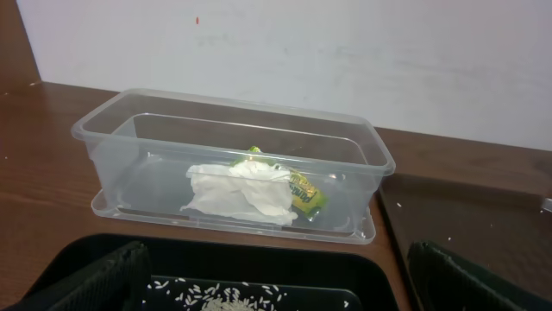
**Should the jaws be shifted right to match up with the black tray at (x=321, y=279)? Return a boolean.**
True

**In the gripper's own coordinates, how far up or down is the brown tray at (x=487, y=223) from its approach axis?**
6.9 in down

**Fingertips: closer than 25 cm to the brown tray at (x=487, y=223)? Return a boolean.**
False

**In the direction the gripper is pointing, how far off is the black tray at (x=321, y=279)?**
About 4.5 in

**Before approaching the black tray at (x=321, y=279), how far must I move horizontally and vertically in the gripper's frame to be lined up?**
1.6 in to the right and 5.8 in down

